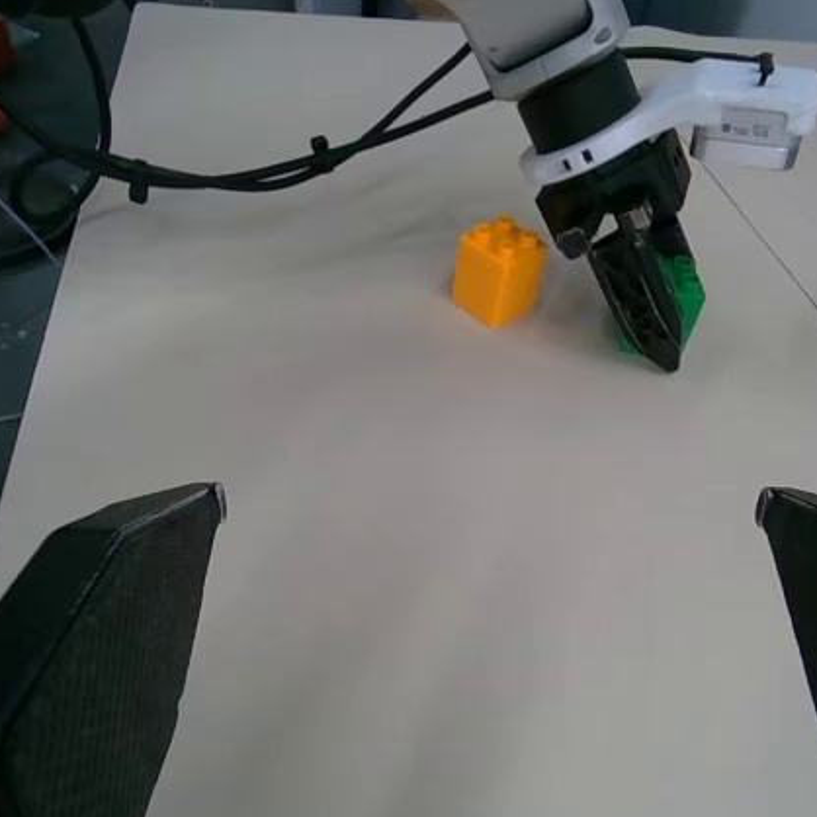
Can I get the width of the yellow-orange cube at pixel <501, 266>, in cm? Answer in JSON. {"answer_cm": 4.0}
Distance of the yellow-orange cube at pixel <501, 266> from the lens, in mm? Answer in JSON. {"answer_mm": 352}
